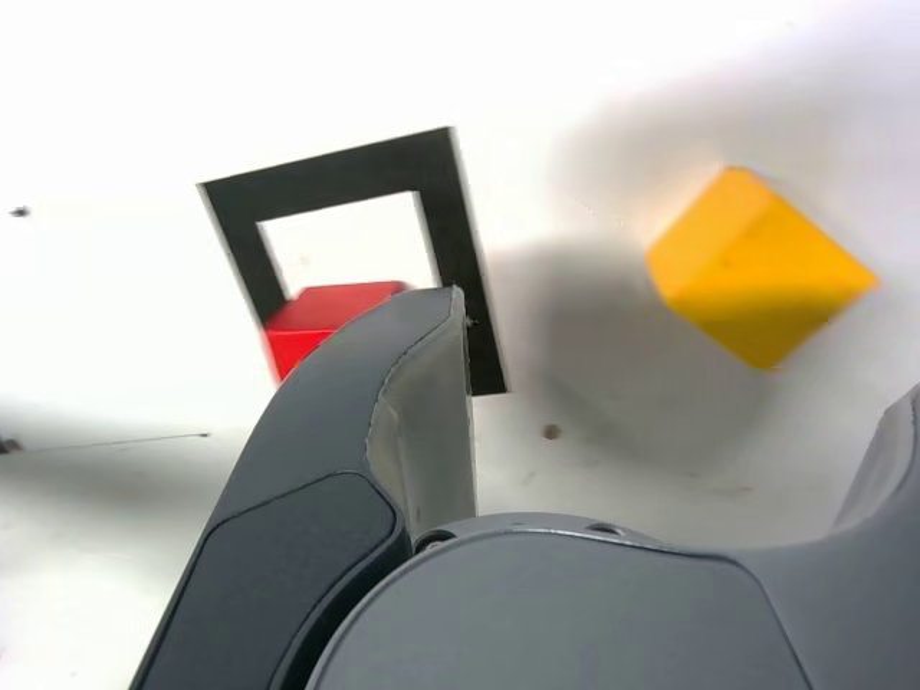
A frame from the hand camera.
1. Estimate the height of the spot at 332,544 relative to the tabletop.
151 mm
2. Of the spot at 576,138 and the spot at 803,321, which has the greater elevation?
the spot at 803,321
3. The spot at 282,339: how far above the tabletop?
38 mm
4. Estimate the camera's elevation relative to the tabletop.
195 mm
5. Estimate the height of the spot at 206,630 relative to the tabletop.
162 mm
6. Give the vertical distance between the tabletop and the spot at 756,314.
41 mm
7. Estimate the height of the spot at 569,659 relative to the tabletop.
164 mm
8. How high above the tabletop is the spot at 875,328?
0 mm
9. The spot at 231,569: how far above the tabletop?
155 mm
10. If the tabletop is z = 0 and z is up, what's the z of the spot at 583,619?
160 mm
